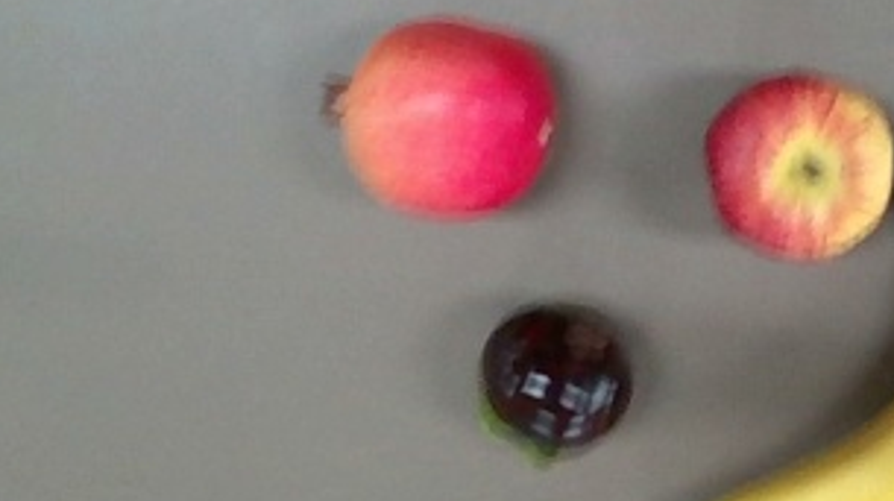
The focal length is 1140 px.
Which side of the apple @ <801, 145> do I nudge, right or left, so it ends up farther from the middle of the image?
Left.
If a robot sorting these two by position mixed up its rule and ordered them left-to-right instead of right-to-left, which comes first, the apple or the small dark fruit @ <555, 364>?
The small dark fruit.
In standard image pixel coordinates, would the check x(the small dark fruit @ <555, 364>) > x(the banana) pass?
No.
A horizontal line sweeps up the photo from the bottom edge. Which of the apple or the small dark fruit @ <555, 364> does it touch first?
The small dark fruit.
